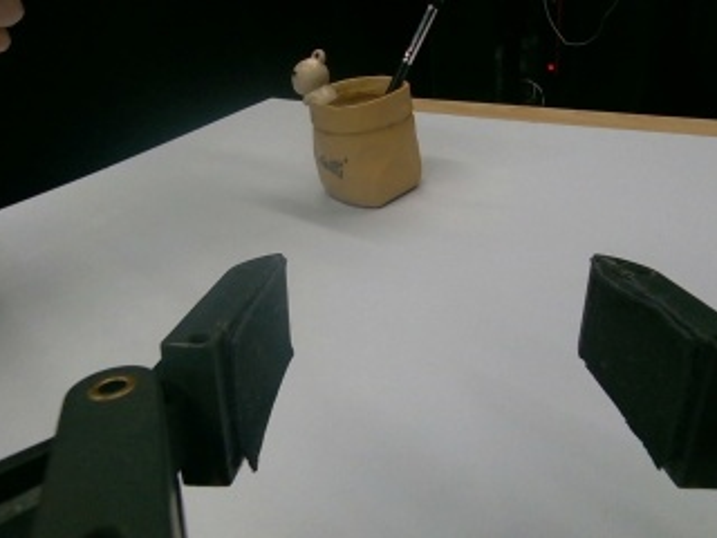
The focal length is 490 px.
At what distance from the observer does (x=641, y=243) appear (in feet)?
0.856

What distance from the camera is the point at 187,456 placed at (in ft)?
0.251

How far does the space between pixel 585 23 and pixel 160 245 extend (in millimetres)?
1605

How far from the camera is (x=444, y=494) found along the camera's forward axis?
16.8 cm

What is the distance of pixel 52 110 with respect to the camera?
0.702 m

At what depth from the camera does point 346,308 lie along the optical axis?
26.8 centimetres

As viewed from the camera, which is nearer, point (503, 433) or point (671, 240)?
point (503, 433)

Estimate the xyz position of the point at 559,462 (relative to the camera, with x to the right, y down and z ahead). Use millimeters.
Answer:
(71, 69, 167)

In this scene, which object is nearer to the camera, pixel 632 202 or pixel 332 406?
pixel 332 406

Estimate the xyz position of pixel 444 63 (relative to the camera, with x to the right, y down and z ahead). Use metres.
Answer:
(0.269, -0.635, 1.489)

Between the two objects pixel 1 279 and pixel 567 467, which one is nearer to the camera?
pixel 567 467

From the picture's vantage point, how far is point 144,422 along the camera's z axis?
0.063 m

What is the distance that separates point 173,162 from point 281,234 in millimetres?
247

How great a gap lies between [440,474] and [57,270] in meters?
0.329

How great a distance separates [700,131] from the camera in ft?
1.337

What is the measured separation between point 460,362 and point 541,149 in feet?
0.807

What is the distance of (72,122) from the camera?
72.4 centimetres

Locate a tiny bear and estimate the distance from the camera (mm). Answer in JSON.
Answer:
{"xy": [310, 75], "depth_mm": 337}
